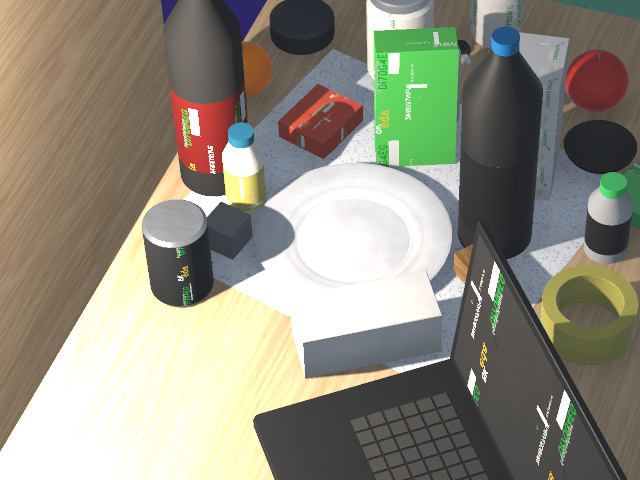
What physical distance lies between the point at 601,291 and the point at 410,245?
0.234 m

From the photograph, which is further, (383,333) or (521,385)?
(383,333)

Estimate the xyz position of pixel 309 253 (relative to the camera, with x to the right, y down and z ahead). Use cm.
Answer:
(-1.2, 1.6, 221.9)

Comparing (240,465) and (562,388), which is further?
(240,465)

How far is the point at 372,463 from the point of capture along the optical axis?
2.002 m

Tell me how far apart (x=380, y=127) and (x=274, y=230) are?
0.590 feet

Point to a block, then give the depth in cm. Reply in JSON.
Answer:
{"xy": [228, 230], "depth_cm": 219.5}

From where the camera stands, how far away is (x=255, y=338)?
84.24 inches

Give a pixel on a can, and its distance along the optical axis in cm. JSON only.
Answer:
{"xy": [302, 26], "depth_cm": 244.4}

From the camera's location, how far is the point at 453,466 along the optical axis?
6.553 feet

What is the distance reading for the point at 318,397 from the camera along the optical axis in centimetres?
206.5

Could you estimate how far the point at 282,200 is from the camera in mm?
2265

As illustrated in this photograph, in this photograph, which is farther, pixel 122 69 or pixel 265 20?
pixel 122 69

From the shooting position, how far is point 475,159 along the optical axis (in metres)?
2.100

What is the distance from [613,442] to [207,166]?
0.590 m

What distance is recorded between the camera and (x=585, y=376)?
2.089 meters

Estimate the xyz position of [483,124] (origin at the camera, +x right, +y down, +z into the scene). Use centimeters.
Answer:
(17.8, -12.6, 205.3)

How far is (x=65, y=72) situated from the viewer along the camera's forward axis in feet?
8.318

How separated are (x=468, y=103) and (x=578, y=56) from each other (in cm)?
34.4
